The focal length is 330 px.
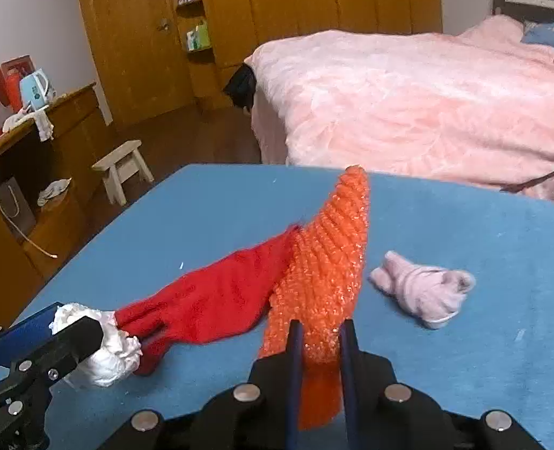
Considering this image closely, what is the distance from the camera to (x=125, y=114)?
3272 mm

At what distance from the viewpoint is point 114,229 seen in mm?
430

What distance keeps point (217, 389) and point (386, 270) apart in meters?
0.15

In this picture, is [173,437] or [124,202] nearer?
[173,437]

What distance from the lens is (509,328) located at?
0.616 ft

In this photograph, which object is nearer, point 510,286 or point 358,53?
point 510,286

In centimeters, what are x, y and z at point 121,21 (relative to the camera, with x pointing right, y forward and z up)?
(-170.1, 269.8, 214.6)

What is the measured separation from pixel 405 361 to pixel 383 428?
15.3cm

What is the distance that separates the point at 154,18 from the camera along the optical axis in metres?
2.75

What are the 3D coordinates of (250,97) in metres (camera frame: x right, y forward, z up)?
(-0.150, 1.648, 0.671)

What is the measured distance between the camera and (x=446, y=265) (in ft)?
0.83

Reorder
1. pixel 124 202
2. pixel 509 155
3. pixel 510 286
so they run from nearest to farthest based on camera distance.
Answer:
1. pixel 510 286
2. pixel 509 155
3. pixel 124 202

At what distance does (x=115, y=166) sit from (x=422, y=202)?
1734 millimetres

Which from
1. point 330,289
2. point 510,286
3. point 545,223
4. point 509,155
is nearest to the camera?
point 330,289

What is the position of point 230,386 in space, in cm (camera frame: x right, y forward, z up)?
(-3.5, 20.8, -11.1)

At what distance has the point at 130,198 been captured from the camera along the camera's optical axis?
1.74m

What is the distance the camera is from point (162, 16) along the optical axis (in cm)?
275.6

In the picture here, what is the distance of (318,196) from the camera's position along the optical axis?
1.242 ft

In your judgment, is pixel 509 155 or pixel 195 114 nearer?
pixel 509 155

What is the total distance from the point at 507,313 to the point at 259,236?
246 mm

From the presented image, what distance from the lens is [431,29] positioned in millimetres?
2694

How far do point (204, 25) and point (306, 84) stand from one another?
2.58 meters

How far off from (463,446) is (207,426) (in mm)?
59
